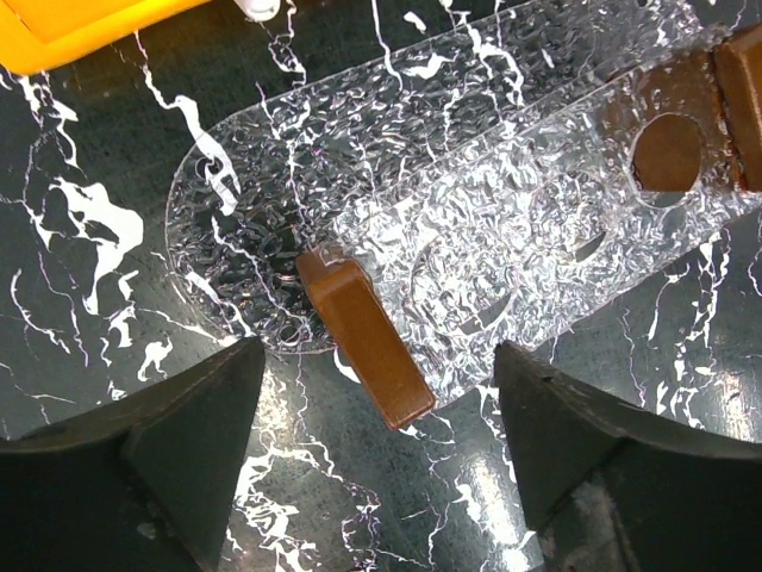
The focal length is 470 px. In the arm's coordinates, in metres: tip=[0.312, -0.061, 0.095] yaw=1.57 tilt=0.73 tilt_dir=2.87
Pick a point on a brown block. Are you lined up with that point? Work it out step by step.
Brown block: pixel (739, 54)
Going straight down, the gripper lands at: (338, 300)
Error right in the picture ~ 0.129 m
Error up in the picture ~ 0.100 m
Picture right, in the arm's axes = (cos(yaw), sin(yaw)) = (cos(1.57), sin(1.57)) = (0.001, 1.000)
Picture up, in the arm's axes = (-sin(yaw), cos(yaw)) = (-1.000, 0.001)
Move = error right * picture right + error up * picture up = 0.129 * (0.001, 1.000) + 0.100 * (-1.000, 0.001) = (-0.100, 0.129) m
New position = tip + move = (0.312, -0.061) + (-0.100, 0.129) = (0.212, 0.068) m
Length of the move = sqrt((-0.100)**2 + 0.129**2) = 0.163 m
Lined up (within 0.02 m)? 0.163 >= 0.02, so no
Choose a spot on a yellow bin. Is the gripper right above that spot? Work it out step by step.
Yellow bin: pixel (45, 35)
Going straight down, the gripper lands at: (338, 300)
Error right in the picture ~ -0.103 m
Error up in the picture ~ 0.099 m
Picture right, in the arm's axes = (cos(yaw), sin(yaw)) = (cos(1.57), sin(1.57)) = (0.001, 1.000)
Picture up, in the arm's axes = (-sin(yaw), cos(yaw)) = (-1.000, 0.001)
Move = error right * picture right + error up * picture up = -0.103 * (0.001, 1.000) + 0.099 * (-1.000, 0.001) = (-0.099, -0.103) m
New position = tip + move = (0.312, -0.061) + (-0.099, -0.103) = (0.213, -0.164) m
Length of the move = sqrt((-0.099)**2 + (-0.103)**2) = 0.143 m
Lined up (within 0.02 m)? 0.143 >= 0.02, so no
